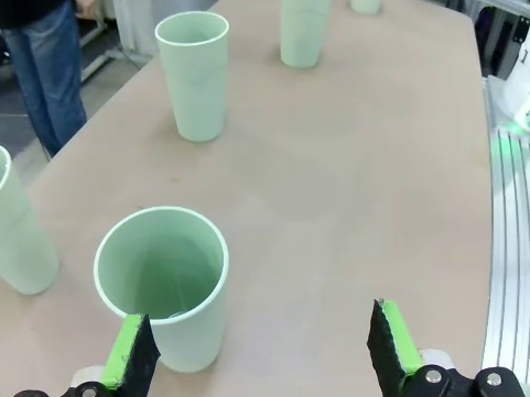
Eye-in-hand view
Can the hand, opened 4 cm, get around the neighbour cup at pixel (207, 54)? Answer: no
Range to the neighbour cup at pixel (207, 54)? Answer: 43.8 cm
